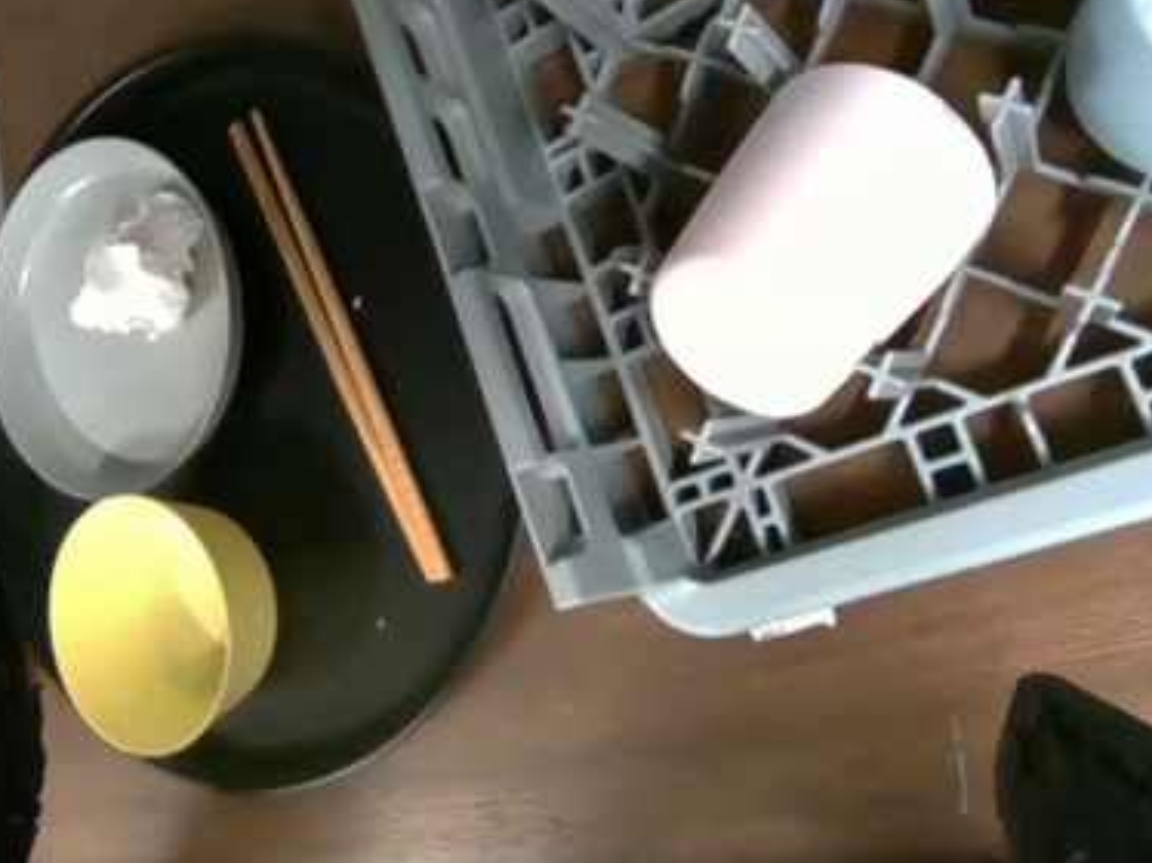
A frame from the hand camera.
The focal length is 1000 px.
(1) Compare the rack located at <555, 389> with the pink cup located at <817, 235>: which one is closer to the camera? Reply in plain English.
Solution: Between the rack located at <555, 389> and the pink cup located at <817, 235>, the one closer to the camera is the pink cup.
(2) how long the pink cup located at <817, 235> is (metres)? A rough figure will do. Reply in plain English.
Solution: The physical length of the pink cup located at <817, 235> comes to roughly 0.10 m.
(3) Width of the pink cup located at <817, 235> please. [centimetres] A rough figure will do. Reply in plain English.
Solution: The breadth of the pink cup located at <817, 235> is about 7 cm.
